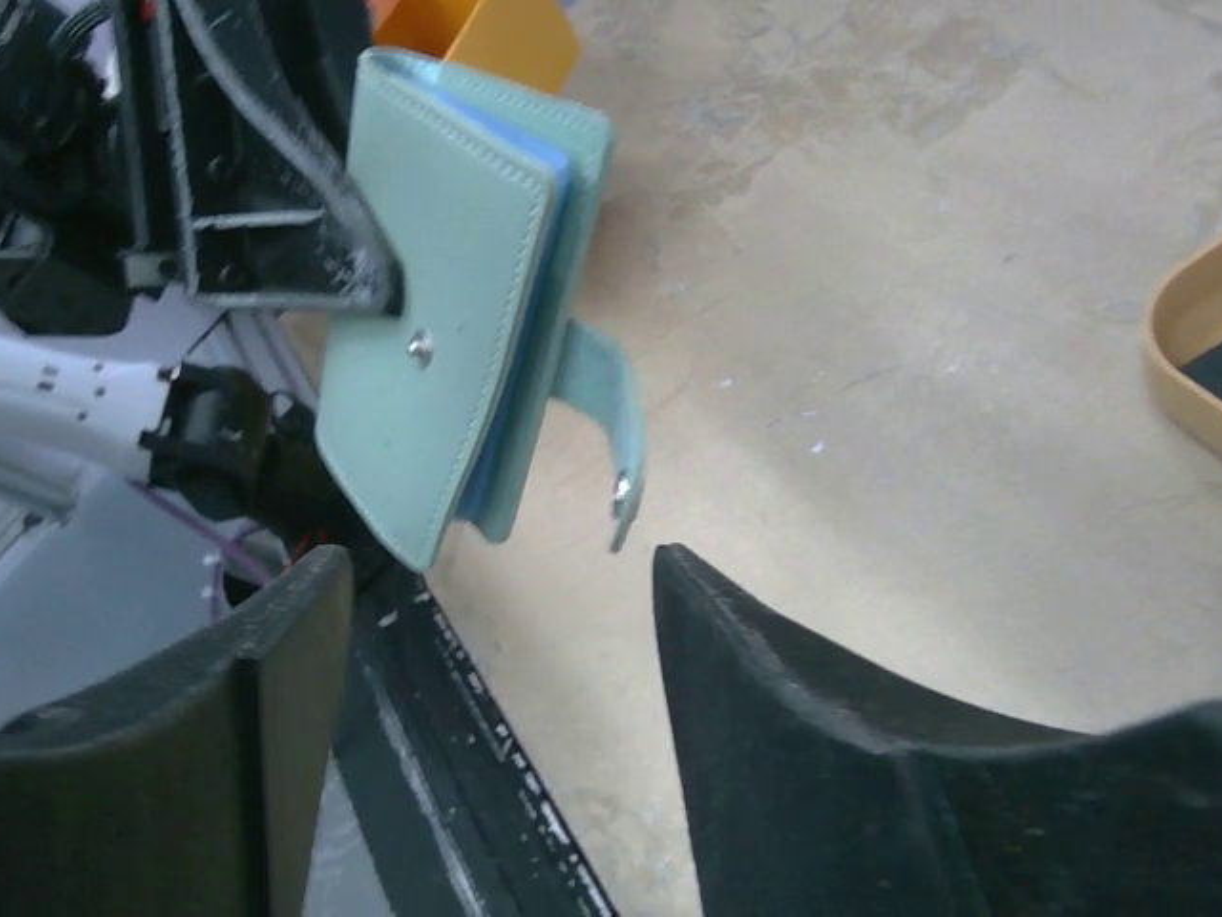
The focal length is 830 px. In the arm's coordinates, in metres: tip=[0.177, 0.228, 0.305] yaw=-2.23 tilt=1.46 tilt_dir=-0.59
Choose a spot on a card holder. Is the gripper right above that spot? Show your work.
Card holder: at (480, 153)
Going straight down, the gripper lands at: (869, 794)
Gap right in the picture ≈ 0.011 m (as if seen from straight overhead; perspective puts the point's pixel left of the landing spot)
Gap up in the picture ≈ 0.078 m
Picture right, in the arm's axes = (cos(yaw), sin(yaw)) = (cos(-2.23), sin(-2.23)) = (-0.612, -0.790)
Picture up, in the arm's axes = (-sin(yaw), cos(yaw)) = (0.790, -0.612)
Move = gap right × picture right + gap up × picture up = 0.011 × (-0.612, -0.790) + 0.078 × (0.790, -0.612) = (0.055, -0.056) m
New position = tip + move = (0.177, 0.228) + (0.055, -0.056) = (0.232, 0.172) m
Distance to move = √(0.055² + (-0.056)²) = 0.078 m
Lined up (within 0.02 m)? 0.078 ≥ 0.02, so no
